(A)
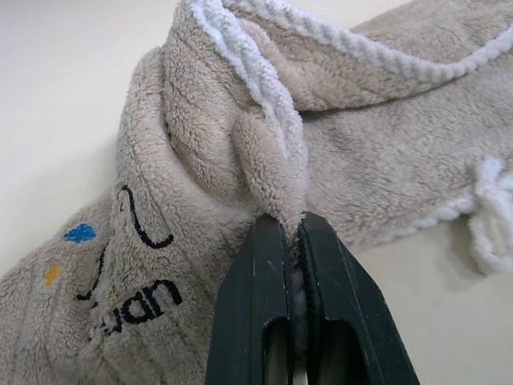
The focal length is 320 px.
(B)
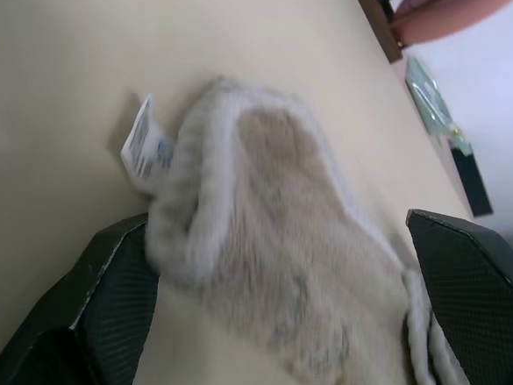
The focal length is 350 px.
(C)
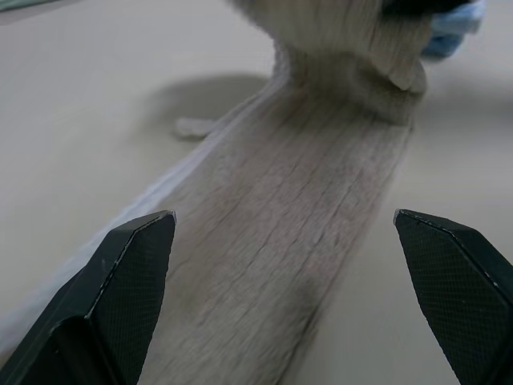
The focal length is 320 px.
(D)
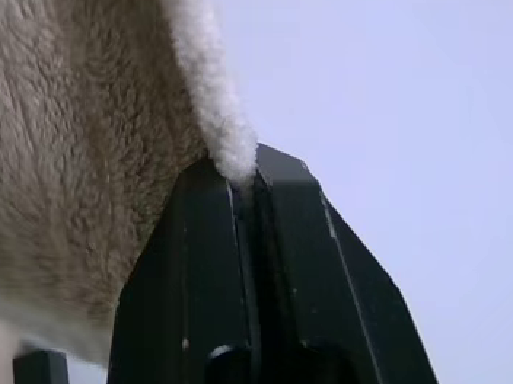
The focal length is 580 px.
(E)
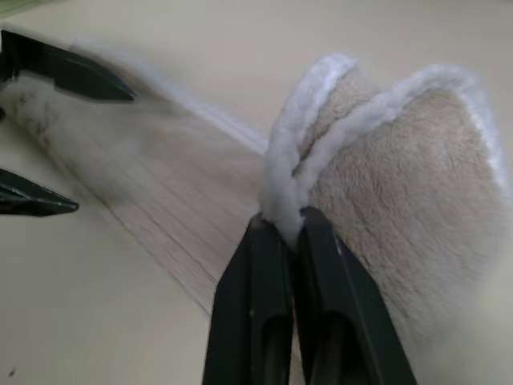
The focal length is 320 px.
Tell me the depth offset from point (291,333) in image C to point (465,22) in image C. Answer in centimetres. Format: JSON {"value_cm": 15.2}
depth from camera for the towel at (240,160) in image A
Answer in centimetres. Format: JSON {"value_cm": 9.8}
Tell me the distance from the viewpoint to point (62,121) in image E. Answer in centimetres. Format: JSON {"value_cm": 23.1}
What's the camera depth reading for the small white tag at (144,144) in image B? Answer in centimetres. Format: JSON {"value_cm": 9.4}
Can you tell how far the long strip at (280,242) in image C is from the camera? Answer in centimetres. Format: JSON {"value_cm": 14.4}
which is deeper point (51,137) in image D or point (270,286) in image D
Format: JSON {"value": "point (51,137) in image D"}
